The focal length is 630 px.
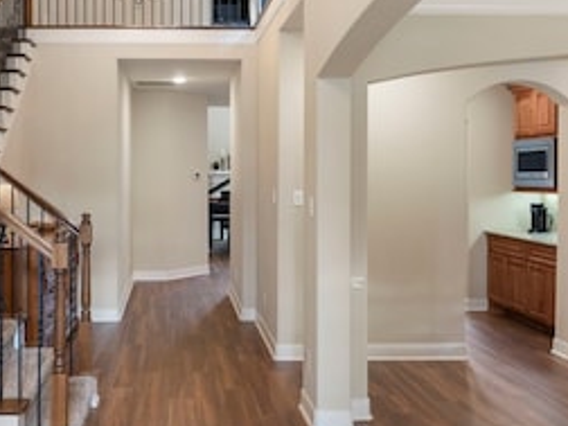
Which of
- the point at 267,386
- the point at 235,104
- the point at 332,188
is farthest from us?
the point at 235,104

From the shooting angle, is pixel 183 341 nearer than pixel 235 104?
Yes

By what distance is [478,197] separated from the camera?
732 cm

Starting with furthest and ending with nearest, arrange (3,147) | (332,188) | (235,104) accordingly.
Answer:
1. (235,104)
2. (3,147)
3. (332,188)

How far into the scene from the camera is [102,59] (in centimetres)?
628

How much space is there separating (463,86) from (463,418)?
8.48 ft

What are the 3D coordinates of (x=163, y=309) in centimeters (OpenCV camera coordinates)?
(-135, 105, 687)

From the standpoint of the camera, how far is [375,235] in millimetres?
5483

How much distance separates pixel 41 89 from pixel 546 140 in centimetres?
504

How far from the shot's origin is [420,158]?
549 cm

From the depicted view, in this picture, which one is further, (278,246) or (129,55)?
(129,55)

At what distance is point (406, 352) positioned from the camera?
5494 millimetres

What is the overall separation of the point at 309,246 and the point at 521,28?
193 centimetres

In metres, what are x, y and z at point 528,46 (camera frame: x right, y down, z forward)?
(1.51, -1.07, 4.25)

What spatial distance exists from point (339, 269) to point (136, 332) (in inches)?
109

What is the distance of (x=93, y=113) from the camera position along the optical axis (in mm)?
6299

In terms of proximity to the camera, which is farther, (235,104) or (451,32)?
(235,104)

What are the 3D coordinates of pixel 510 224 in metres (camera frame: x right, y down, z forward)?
(2.40, 0.10, 7.41)

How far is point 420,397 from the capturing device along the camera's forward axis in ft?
14.9

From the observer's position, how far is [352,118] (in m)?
4.27

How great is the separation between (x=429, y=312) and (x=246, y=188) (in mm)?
2115

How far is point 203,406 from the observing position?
409cm

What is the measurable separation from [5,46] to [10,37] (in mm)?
155
